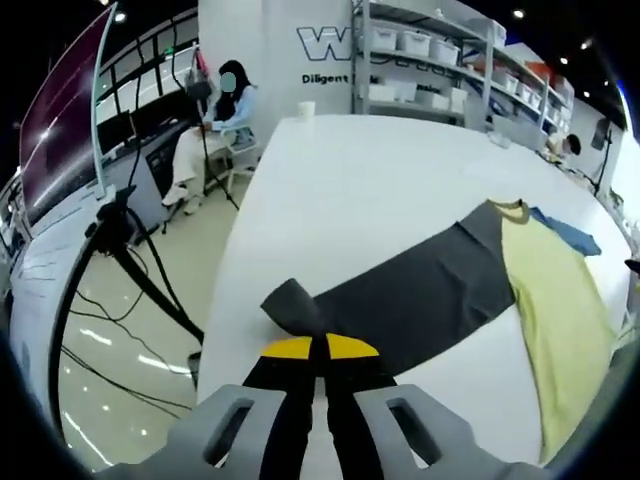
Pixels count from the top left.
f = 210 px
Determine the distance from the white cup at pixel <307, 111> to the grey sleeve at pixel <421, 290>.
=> 73.2 cm
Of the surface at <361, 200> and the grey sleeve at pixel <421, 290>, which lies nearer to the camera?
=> the grey sleeve at pixel <421, 290>
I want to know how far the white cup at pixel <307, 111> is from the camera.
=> 68.5 cm
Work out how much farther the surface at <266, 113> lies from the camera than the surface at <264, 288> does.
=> 184.7 cm
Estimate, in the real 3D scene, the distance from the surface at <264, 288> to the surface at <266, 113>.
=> 245.1 cm
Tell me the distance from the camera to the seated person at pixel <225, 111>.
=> 141.3 cm
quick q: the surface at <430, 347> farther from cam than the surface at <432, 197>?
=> no
